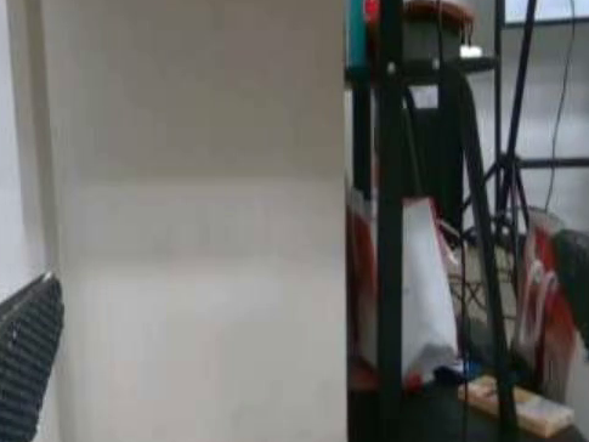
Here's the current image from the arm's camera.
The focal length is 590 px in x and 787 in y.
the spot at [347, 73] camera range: 101.2cm
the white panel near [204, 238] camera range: 88.5cm
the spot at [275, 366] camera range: 90.8cm
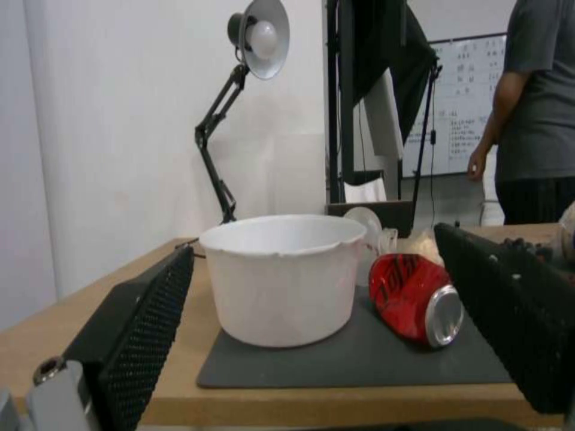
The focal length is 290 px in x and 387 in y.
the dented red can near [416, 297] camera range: 33.7cm
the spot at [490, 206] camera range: 216.4cm
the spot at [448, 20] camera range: 247.5cm
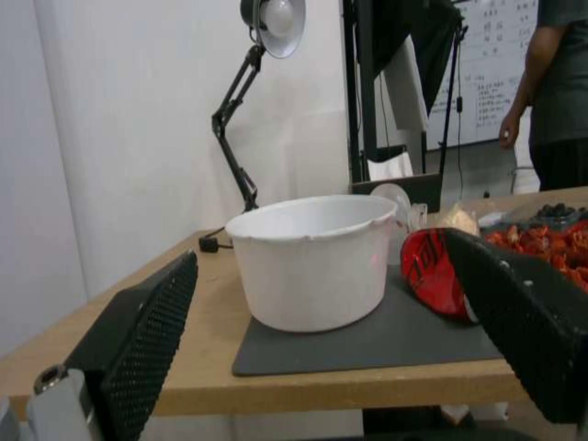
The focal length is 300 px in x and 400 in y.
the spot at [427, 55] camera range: 131.3cm
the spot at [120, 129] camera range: 92.3cm
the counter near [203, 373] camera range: 29.3cm
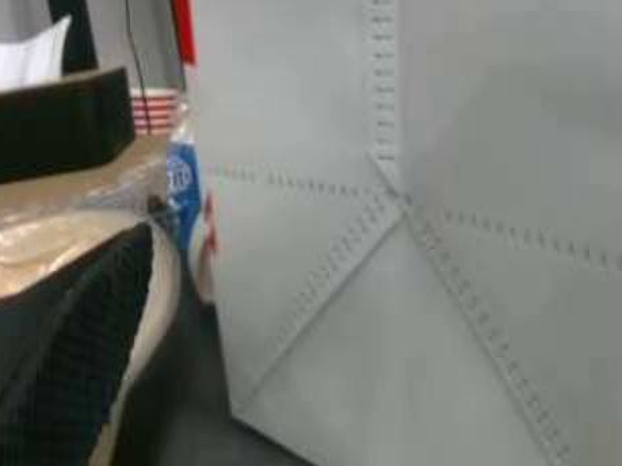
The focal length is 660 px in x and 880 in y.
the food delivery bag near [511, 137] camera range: 16.4cm
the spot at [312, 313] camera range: 23.8cm
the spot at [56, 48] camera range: 78.3cm
